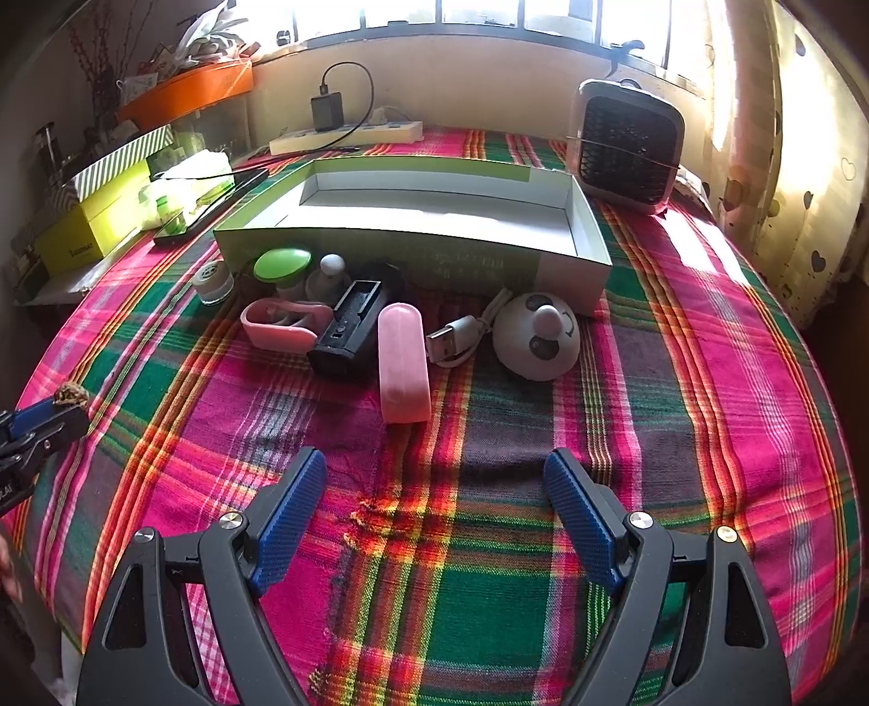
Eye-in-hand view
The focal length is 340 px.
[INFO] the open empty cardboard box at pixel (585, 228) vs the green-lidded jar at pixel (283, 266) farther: open empty cardboard box
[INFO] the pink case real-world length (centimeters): 4.9
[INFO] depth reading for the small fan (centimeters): 22.6
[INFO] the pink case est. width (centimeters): 1.8
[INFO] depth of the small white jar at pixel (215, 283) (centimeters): 17.6
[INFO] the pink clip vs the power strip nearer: pink clip
